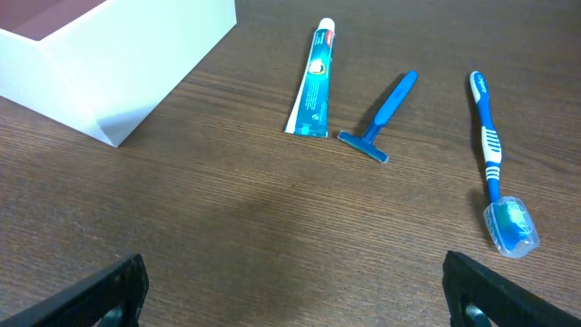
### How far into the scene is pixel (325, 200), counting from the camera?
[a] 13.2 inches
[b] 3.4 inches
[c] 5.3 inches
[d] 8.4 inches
d

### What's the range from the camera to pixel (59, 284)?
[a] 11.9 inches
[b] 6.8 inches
b

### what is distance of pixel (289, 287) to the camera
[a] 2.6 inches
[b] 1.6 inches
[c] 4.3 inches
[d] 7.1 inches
d

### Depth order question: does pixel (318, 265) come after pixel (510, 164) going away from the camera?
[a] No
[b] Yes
a

